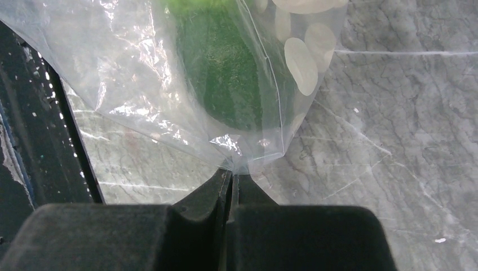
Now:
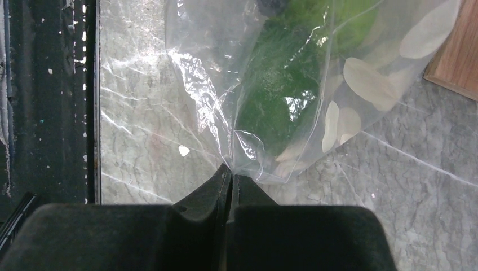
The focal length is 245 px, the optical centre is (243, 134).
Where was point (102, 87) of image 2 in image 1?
[74, 110]
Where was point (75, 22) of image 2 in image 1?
[37, 68]
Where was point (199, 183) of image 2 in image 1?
[179, 162]
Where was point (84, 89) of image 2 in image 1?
[62, 118]
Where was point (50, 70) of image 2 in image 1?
[34, 114]
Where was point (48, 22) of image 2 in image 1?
[20, 77]
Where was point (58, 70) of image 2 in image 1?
[39, 111]
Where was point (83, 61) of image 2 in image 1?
[53, 96]
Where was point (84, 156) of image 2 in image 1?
[81, 172]
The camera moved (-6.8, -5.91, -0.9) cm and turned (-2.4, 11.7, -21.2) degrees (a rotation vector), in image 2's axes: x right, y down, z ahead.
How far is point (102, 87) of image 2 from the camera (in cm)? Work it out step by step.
Match in image 1: (74, 110)
Lens distortion: small
Corrected for the turn = (74, 110) rotated by (2.4, -11.7, 21.2) degrees = (13, 13)
Disparity in x = 13 - 102 = -89 px
Pixels from centre = 13 - 243 = -230 px
Depth = (focal length * move right - pixels from centre * move ahead) / disparity = (245 * (-6.8) - (-230) * (-0.9)) / (-89) = (-1666 - 207) / (-89) = -1873 / (-89) = 21.0 cm
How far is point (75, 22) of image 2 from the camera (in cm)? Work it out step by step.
Match in image 1: (37, 68)
Lens distortion: small
Corrected for the turn = (37, 68) rotated by (2.4, -11.7, 21.2) degrees = (-19, -57)
Disparity in x = -19 - 75 = -94 px
Pixels from centre = -19 - 243 = -262 px
Depth = (focal length * move right - pixels from centre * move ahead) / disparity = (245 * (-6.8) - (-262) * (-0.9)) / (-94) = (-1666 - 235.8) / (-94) = -1901.8 / (-94) = 20.2 cm
